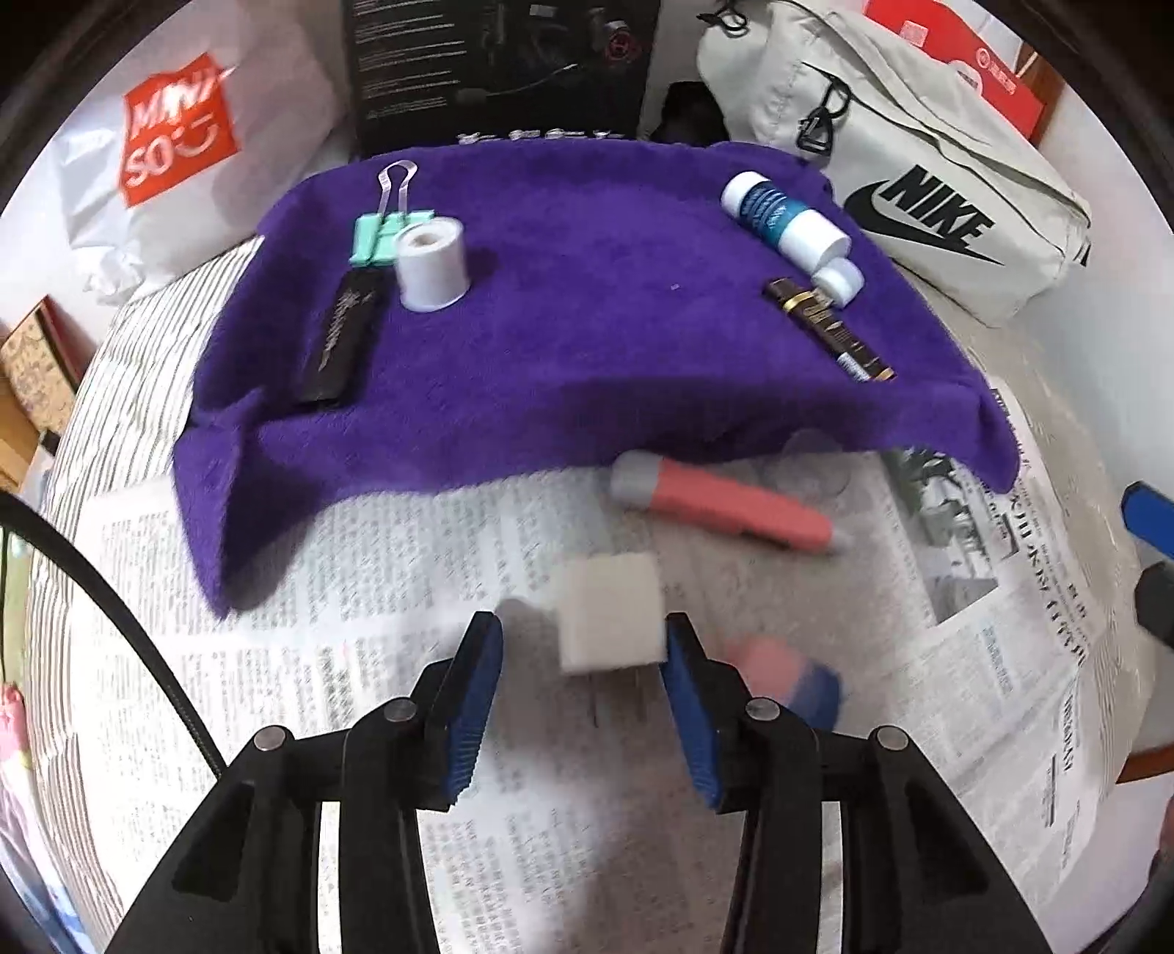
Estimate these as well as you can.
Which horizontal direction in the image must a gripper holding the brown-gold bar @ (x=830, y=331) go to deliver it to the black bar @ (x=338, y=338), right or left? left
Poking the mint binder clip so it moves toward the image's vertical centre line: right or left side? left
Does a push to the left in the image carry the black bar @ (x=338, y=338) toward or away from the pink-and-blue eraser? away from
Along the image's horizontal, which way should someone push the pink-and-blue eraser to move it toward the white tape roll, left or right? left
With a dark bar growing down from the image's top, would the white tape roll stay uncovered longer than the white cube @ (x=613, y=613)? no
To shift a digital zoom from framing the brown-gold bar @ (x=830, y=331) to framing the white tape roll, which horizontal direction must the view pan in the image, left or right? left
